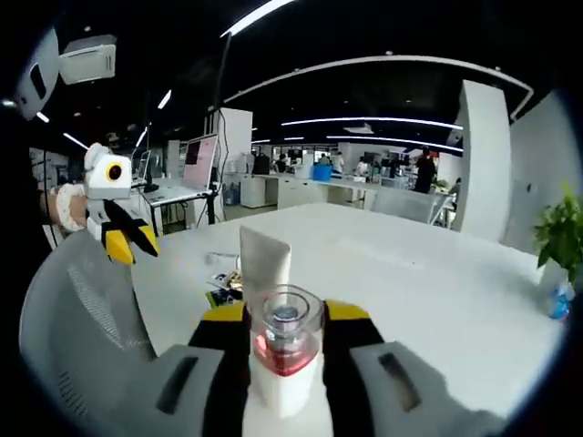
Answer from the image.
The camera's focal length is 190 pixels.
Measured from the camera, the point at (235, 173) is 413.0 centimeters away.
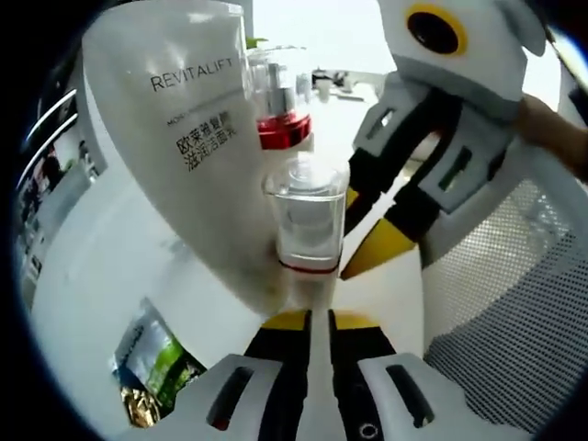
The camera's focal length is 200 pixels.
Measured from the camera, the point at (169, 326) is 12.6 centimeters away.
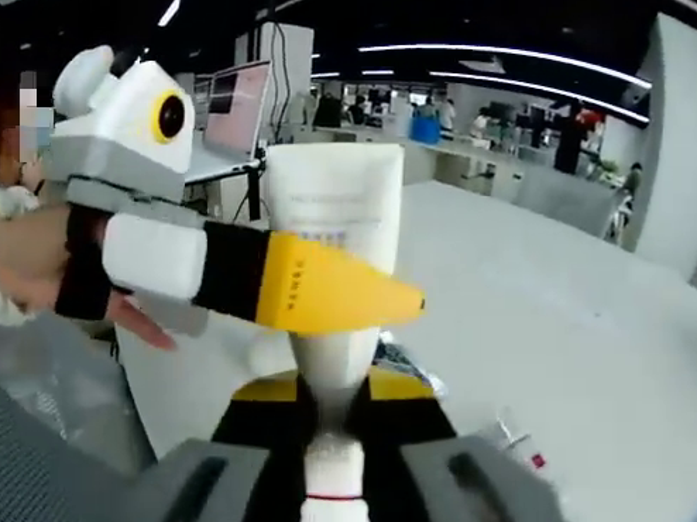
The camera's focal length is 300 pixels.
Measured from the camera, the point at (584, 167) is 280.4 centimeters away.
